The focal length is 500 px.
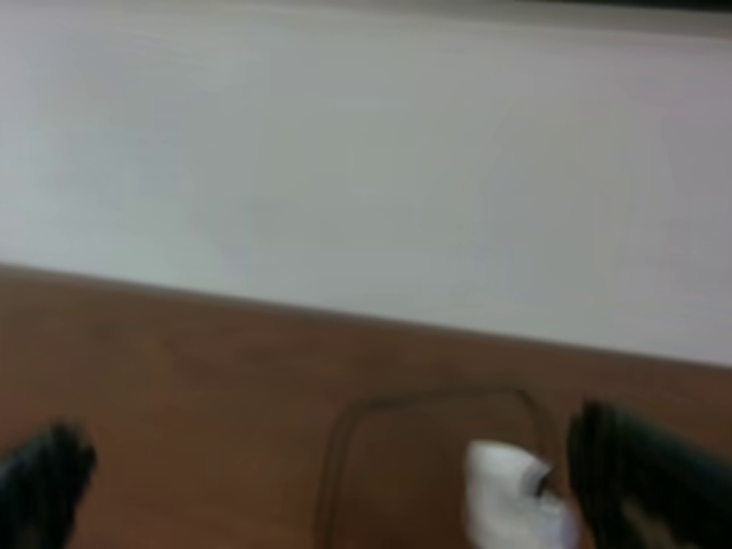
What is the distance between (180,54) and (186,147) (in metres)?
0.10

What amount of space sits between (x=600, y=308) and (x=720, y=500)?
0.61 metres

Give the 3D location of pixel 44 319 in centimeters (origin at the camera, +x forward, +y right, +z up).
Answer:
(57.6, -40.0, -5.6)

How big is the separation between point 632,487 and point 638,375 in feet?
2.00

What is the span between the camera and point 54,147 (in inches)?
22.63

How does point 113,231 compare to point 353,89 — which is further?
point 113,231

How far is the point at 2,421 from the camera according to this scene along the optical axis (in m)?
0.45

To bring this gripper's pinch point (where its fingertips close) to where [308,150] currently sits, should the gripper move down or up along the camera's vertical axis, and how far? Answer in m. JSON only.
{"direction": "up", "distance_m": 0.175}

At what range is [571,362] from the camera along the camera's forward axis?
2.051 ft

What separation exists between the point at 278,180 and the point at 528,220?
0.947ft

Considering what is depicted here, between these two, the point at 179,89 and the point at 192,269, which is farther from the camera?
the point at 192,269

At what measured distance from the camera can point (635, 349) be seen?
655 millimetres

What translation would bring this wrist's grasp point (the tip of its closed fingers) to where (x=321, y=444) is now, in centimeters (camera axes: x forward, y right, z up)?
(38.3, -3.4, -13.0)

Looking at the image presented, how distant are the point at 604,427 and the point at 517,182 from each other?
0.50 meters

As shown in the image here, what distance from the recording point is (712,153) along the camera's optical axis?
0.53 metres

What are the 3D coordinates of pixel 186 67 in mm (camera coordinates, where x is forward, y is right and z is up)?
(520, -196, 226)

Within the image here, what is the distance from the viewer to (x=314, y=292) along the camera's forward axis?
25.46 inches

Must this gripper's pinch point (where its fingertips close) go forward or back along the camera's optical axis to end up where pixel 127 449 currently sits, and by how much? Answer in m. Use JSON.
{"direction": "forward", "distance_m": 0.348}

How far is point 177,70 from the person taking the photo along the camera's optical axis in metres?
0.52

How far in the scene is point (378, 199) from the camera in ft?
1.90

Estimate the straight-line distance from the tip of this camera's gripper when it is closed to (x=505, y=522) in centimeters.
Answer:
35.0

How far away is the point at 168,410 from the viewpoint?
1.595 feet

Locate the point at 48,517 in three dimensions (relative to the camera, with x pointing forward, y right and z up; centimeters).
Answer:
(7.8, -5.4, -4.1)

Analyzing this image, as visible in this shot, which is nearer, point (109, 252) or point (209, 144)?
point (209, 144)

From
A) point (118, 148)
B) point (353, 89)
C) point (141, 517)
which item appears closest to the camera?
point (141, 517)

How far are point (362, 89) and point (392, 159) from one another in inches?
3.23

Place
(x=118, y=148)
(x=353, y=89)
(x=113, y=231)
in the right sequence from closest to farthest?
(x=353, y=89), (x=118, y=148), (x=113, y=231)
